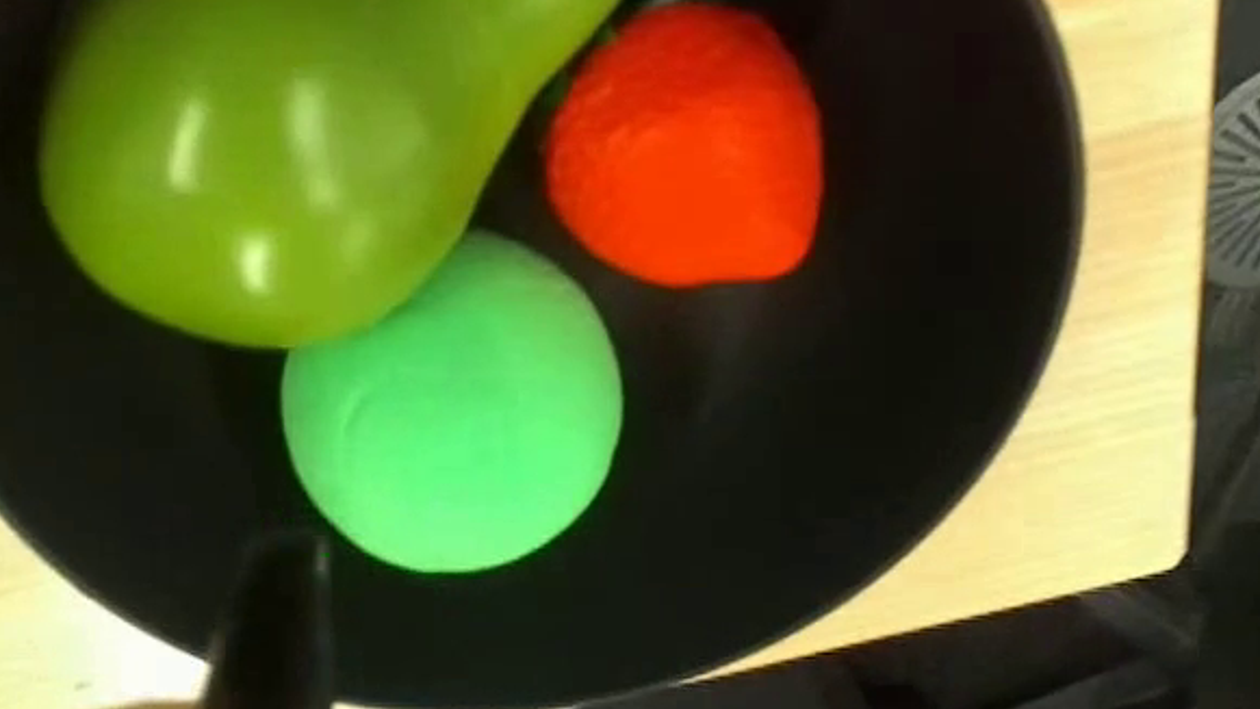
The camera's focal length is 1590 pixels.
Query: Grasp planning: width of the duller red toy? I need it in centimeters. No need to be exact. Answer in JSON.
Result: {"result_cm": 4}
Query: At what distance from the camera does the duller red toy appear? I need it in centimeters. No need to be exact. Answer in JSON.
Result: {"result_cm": 24}
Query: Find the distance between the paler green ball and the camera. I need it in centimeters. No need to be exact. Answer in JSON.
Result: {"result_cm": 26}
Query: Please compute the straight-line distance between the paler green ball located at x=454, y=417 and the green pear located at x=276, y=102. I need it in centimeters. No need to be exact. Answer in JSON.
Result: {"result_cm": 6}
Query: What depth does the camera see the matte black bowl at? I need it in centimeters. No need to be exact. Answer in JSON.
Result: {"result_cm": 28}
